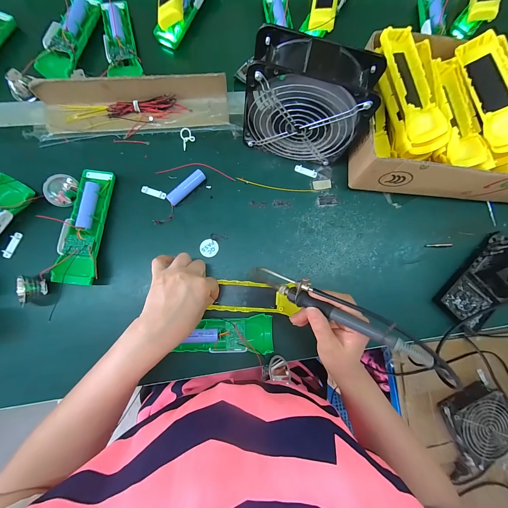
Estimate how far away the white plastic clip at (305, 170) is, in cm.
39.4
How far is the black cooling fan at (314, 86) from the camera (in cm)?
32.9
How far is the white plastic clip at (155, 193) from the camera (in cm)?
36.8
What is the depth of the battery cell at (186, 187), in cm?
37.0
